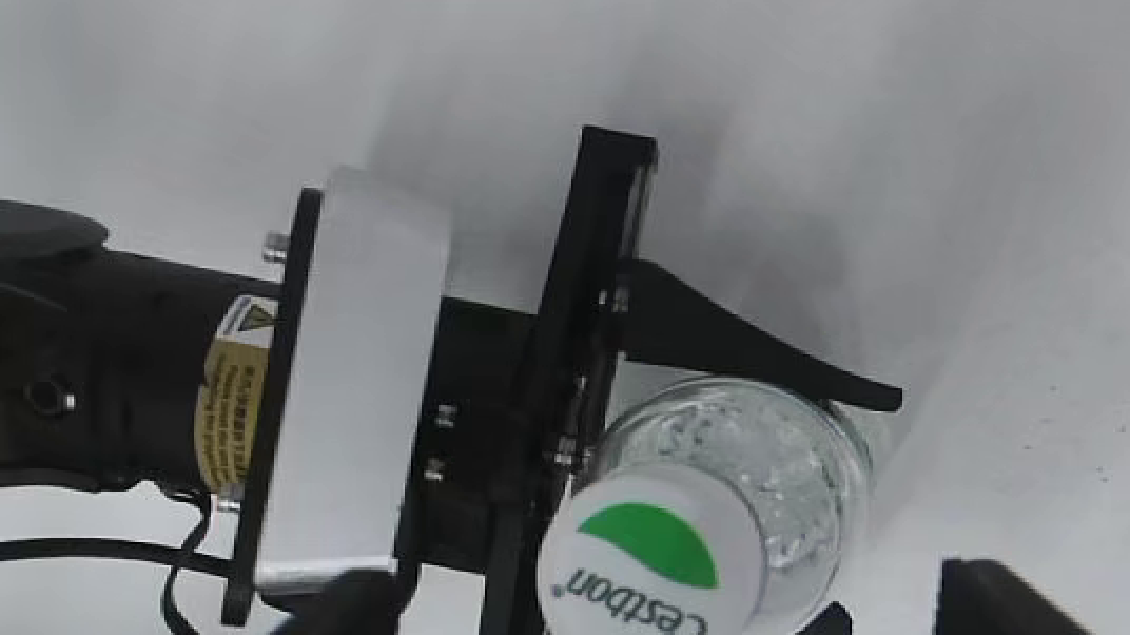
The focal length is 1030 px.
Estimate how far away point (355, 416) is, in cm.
17.2
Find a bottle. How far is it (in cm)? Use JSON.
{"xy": [713, 524], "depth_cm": 14.7}
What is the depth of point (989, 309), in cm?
30.0
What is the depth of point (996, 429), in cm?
30.4
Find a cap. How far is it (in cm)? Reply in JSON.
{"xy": [654, 562], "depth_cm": 14.6}
